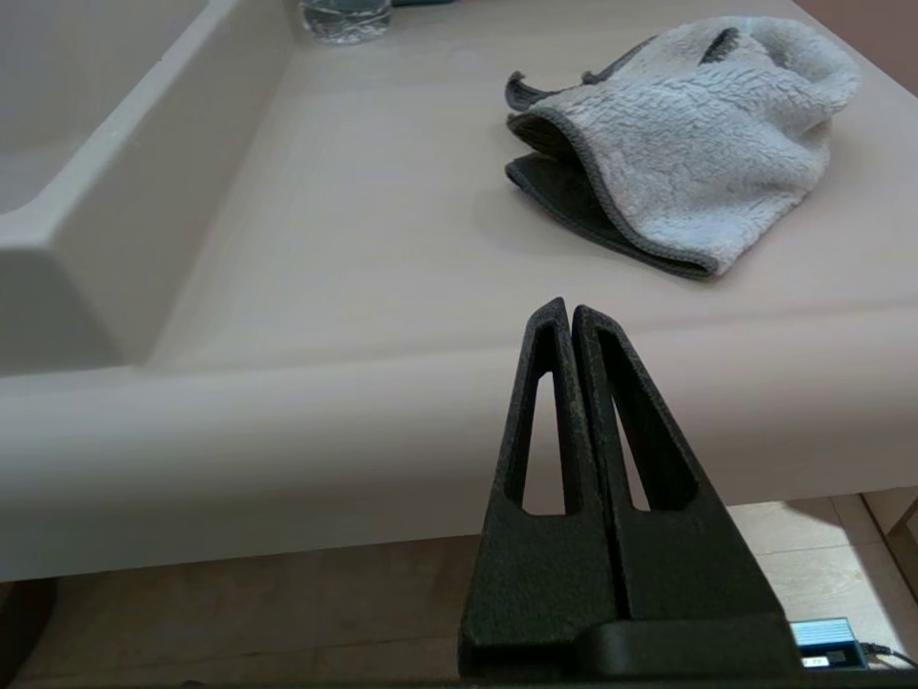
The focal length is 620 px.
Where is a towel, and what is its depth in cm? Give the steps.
Position in the image: (692, 152)
Opposite edges: (532, 198), (841, 110)
Span in the image = √((841 − 532)² + (198 − 110)²) = 321 px
Physical span ≈ 13.5 cm
Distance from the camera = focal length × physical span ÷ span in the image = 620 × 13.5 ÷ 321 = 26.1 cm
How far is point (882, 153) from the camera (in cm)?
30.2
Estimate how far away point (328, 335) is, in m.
0.229
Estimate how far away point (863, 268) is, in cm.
24.1
